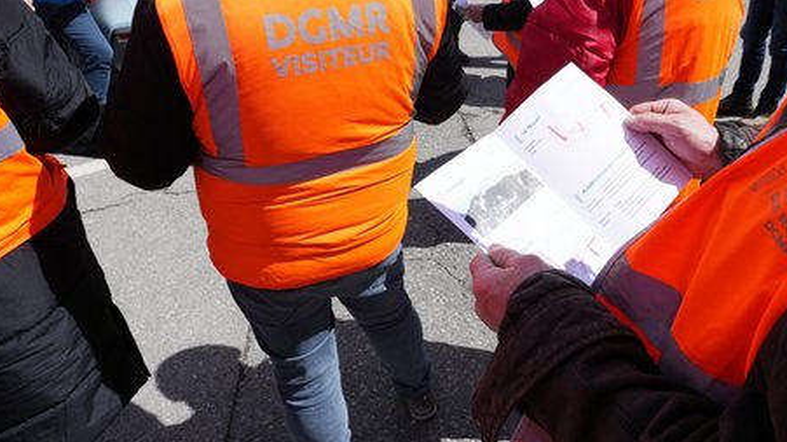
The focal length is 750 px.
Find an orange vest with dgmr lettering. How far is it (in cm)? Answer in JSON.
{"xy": [301, 98], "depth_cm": 121.2}
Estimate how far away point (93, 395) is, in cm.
127.5
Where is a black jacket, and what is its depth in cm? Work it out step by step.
Location: (163, 102)
Edges: (100, 126), (449, 28)
Span in pixels = sqrt((449 - 100)^2 + (126 - 28)^2) = 362 px
Real span: about 59.2 cm
Depth = focal length * real span / span in pixels = 750 * 59.2 / 362 = 122.7 cm
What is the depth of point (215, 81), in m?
1.165
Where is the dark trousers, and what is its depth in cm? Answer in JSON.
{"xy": [775, 28], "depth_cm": 344.0}
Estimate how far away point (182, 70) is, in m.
1.142
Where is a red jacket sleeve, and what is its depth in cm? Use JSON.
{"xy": [574, 21], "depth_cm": 158.7}
